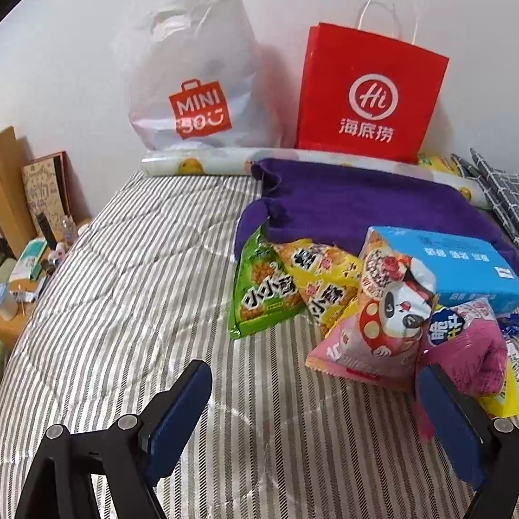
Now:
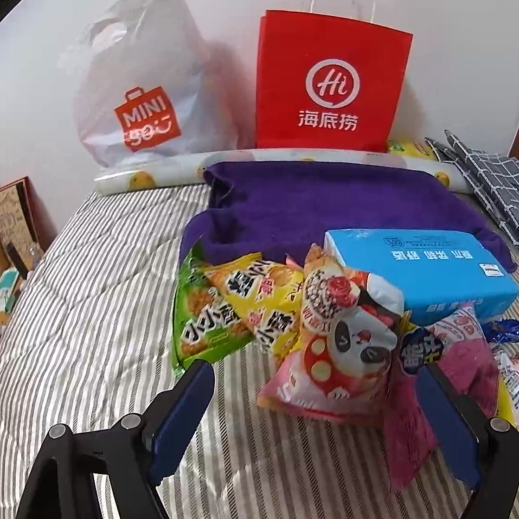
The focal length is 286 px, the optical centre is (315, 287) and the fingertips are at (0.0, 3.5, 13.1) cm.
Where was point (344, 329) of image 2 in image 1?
[391, 299]
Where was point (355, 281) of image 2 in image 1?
[403, 262]
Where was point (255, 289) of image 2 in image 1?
[316, 264]
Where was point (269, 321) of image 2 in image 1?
[324, 293]
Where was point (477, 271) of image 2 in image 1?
[492, 272]
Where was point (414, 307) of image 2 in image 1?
[442, 292]
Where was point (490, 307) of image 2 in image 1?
[501, 304]
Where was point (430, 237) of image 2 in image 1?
[455, 241]
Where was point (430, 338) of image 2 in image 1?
[453, 316]
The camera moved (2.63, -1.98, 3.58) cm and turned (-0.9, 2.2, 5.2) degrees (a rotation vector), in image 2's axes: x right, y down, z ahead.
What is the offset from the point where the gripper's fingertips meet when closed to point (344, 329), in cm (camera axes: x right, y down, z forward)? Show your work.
In image 1: (391, 299)
Lens distortion: small
Without the rotation = (391, 299) rotated by (0.9, -2.2, -5.2) degrees = (380, 288)
Shift in y = 288 - 329 = -41 px
Pixels from centre = 288 - 287 = 1 px
Depth = (focal length · move down - pixels from centre · move ahead) / shift = (286 · (-1.98) - 1 · 3.58) / (-41) = (-566.28 - 3.58) / (-41) = -569.86 / (-41) = 13.9 cm
Right of the camera = (x - centre x) · depth / focal length = (344 - 315) · 13.9 / 286 = 1.4 cm
Down from the camera = (y - centre y) · depth / focal length = (329 - 287) · 13.9 / 286 = 2.0 cm
Offset = (right, down, depth) - fingertips = (1.4, 2.0, 13.9) - (0.0, 3.5, 13.1) = (1.4, -1.5, 0.8) cm
Would closing now pinch that exact spot? maybe
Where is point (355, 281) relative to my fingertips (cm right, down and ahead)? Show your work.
In image 1: (403, 262)
Lens distortion: too large to triangulate
Depth by eye ≈ 13.6 cm
Right of the camera = (x - centre x) · depth / focal length = (355 - 315) · 13.6 / 286 = 1.9 cm
Down from the camera = (y - centre y) · depth / focal length = (281 - 287) · 13.6 / 286 = -0.3 cm
Offset = (right, down, depth) - fingertips = (1.9, -0.3, 13.6) - (0.0, 3.5, 13.1) = (1.9, -3.8, 0.5) cm
Would closing now pinch that exact spot? no
